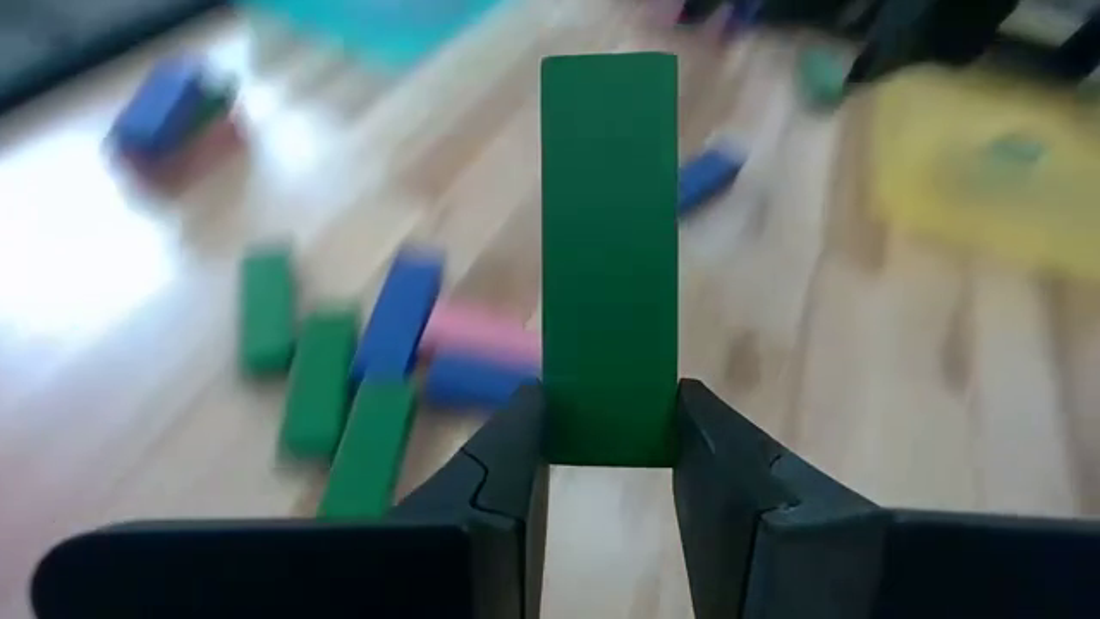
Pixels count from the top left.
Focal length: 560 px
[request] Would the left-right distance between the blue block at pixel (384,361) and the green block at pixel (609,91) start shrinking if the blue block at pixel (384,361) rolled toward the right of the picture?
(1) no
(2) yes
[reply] (2) yes
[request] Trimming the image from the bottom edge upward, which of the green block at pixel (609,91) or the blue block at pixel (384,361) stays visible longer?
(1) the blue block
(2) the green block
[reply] (2) the green block
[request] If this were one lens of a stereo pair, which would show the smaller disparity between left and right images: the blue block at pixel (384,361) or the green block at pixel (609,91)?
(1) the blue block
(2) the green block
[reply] (1) the blue block
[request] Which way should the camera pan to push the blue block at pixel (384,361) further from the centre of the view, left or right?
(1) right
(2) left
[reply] (1) right
